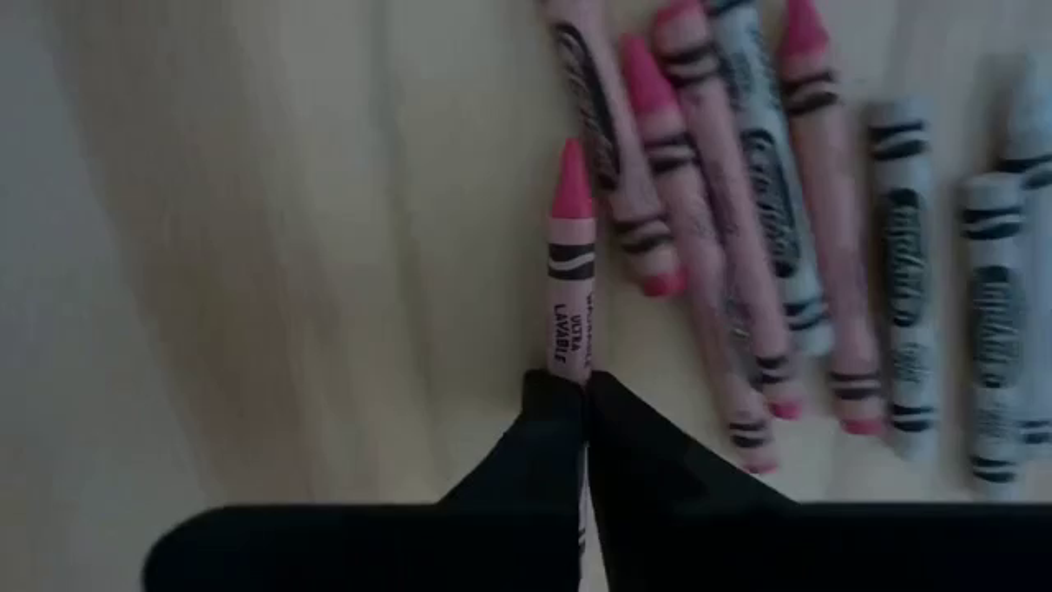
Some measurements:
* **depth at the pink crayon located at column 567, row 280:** 3.5 inches.
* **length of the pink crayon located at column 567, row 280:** 1.6 inches.
